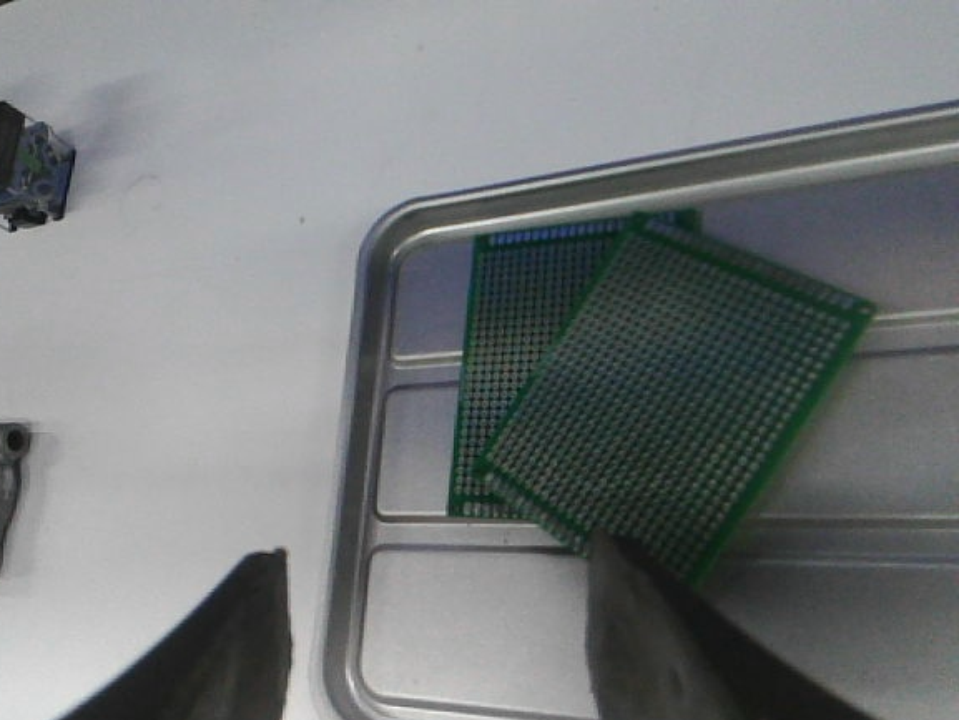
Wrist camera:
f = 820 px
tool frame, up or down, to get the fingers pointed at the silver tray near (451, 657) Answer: down
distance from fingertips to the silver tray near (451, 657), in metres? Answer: 0.091
